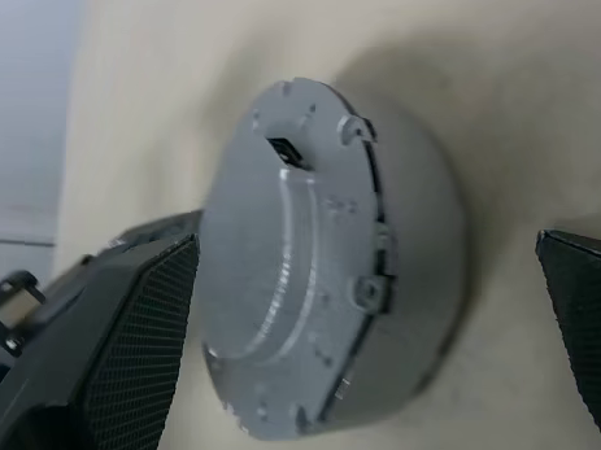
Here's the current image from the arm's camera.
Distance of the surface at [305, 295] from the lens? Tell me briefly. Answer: I'd say 10.7 centimetres.
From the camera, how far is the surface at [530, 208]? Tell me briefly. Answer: The surface at [530, 208] sits about 11.1 centimetres away.
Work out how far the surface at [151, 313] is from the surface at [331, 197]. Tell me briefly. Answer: Just about 4.6 centimetres.
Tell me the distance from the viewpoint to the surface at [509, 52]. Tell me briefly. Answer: I'd say 11.4 centimetres.
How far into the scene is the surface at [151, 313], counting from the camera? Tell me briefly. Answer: Its depth is about 7.6 centimetres.
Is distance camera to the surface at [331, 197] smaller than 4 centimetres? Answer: no
